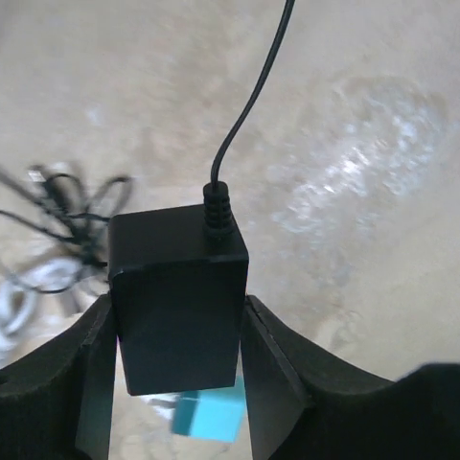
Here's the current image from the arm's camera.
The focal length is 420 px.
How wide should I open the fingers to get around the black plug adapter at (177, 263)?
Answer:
41 mm.
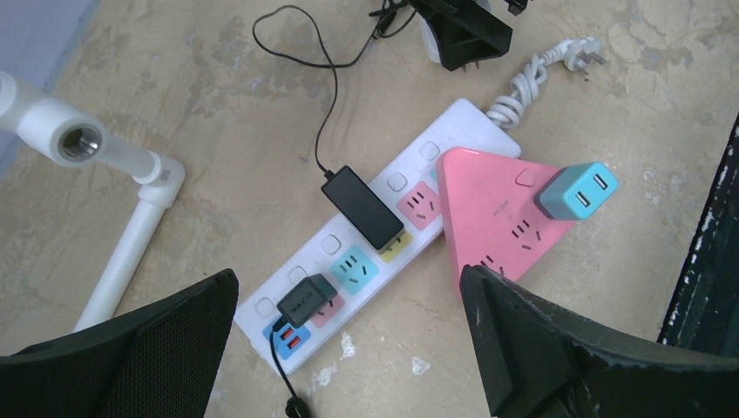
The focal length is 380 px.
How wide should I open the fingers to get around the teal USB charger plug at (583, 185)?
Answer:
52 mm.
